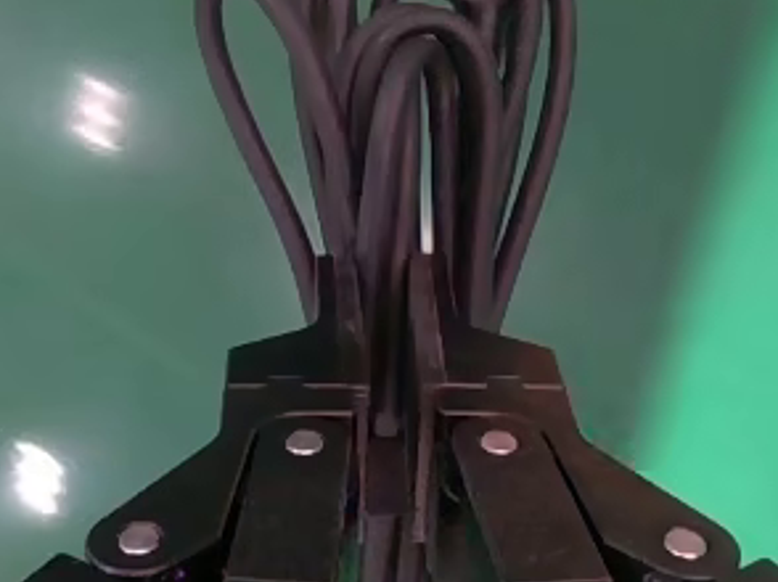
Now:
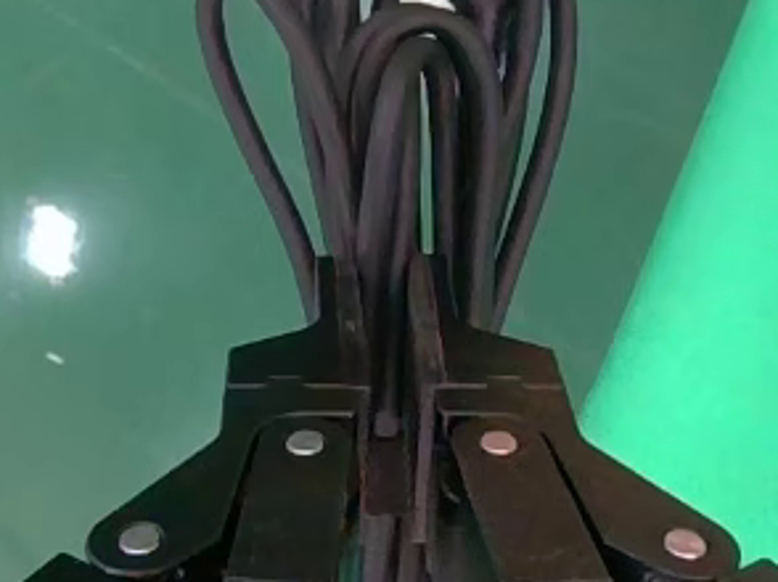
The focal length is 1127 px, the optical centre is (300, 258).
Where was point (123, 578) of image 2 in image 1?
on the gripper
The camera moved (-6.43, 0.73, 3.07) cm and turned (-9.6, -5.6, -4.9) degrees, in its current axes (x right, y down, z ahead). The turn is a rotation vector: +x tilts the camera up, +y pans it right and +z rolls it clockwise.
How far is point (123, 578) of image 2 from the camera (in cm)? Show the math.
Same point in image 1: it moves with the camera, so can't triangulate
Depth ≈ 10.1 cm
